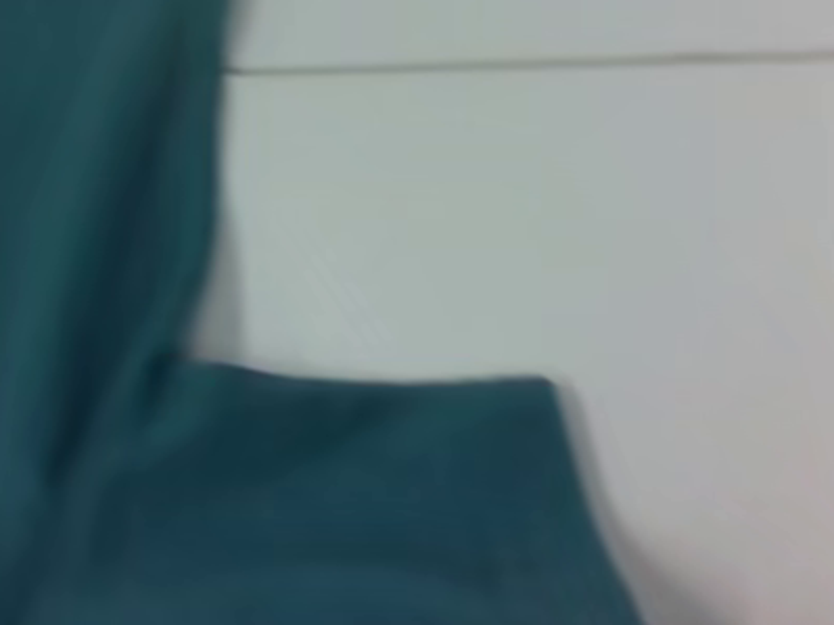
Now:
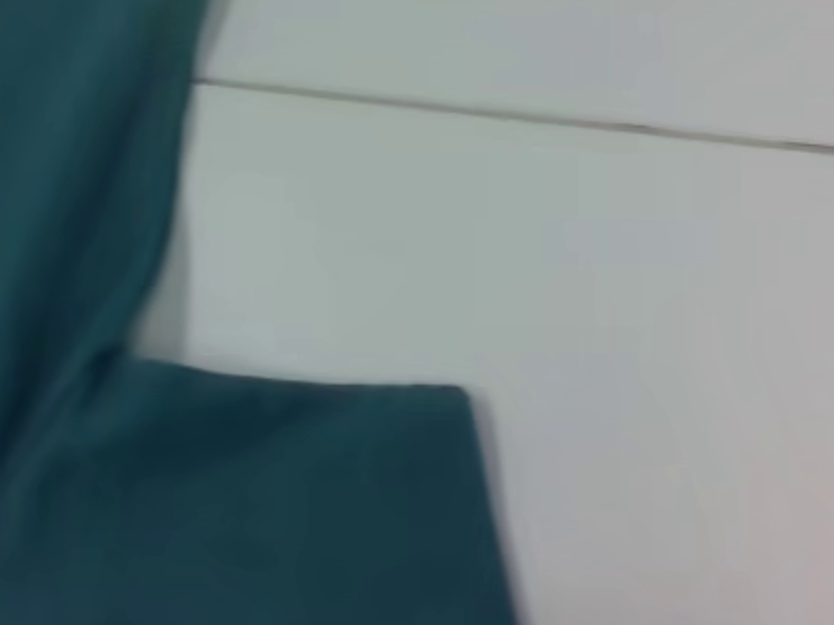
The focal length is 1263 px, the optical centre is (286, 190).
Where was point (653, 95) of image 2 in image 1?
[721, 22]
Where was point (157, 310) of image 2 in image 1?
[210, 314]
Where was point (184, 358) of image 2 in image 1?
[244, 359]
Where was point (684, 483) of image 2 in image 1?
[803, 435]
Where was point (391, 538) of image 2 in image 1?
[483, 528]
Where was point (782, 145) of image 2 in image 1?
out of view
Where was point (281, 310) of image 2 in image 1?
[340, 299]
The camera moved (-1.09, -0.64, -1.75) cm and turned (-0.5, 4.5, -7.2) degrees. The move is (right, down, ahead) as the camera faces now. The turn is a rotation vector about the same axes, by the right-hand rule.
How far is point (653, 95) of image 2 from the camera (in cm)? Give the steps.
Same point in image 1: (721, 22)
Lens distortion: small
Corrected for the turn = (721, 22) rotated by (0.5, -4.5, 7.2) degrees = (631, 63)
Disparity in y = 63 - 95 = -32 px
Pixels from centre = 63 - 190 = -127 px
Depth = (focal length * move down - pixels from centre * move ahead) / disparity = (1263 * (-0.64) - (-127) * (-1.75)) / (-32) = (-808.32 - 222.25) / (-32) = -1030.57 / (-32) = 32.2 cm
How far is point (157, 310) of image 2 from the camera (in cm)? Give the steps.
Same point in image 1: (210, 314)
Lens distortion: small
Corrected for the turn = (210, 314) rotated by (0.5, -4.5, 7.2) degrees = (96, 287)
Disparity in x = 96 - 157 = -61 px
Pixels from centre = 96 - 286 = -190 px
Depth = (focal length * move right - pixels from centre * move ahead) / disparity = (1263 * (-1.09) - (-190) * (-1.75)) / (-61) = (-1376.67 - 332.5) / (-61) = -1709.17 / (-61) = 28.0 cm
